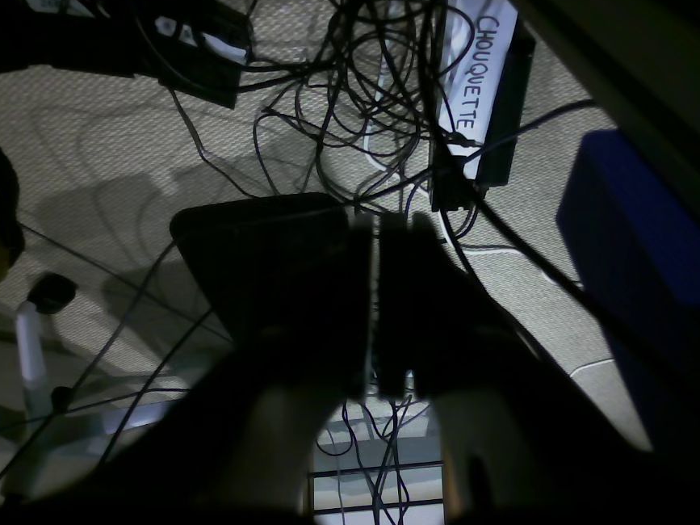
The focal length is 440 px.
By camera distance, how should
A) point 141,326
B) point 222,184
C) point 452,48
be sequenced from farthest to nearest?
point 141,326 → point 222,184 → point 452,48

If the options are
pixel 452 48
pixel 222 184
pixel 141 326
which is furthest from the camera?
pixel 141 326

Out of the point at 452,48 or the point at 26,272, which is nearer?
the point at 452,48

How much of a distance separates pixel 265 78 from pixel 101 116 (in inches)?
10.16

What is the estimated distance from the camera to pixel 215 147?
721 mm

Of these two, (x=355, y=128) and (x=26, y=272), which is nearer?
(x=355, y=128)

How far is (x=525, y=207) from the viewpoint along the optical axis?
2.625ft

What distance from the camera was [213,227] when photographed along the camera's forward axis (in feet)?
2.466

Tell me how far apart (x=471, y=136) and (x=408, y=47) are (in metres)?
0.155

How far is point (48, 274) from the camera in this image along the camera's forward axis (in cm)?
90.0

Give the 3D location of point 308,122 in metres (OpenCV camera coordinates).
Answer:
(-0.062, -0.214, 0.686)

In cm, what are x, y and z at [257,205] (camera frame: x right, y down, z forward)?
(-15.6, -9.7, 77.5)

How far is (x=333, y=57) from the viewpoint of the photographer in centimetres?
62.1

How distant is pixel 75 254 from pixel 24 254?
0.087m

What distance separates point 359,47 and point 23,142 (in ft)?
1.758

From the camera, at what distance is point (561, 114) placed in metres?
0.687

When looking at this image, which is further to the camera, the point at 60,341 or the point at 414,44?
the point at 60,341

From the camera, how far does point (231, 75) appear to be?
597 millimetres

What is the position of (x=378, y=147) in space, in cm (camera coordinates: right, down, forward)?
(4.8, -18.5, 70.9)

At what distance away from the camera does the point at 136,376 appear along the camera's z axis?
1108 millimetres

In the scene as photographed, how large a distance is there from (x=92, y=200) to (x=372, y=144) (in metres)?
0.489

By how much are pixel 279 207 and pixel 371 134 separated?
0.665ft

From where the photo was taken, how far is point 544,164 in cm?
74.5
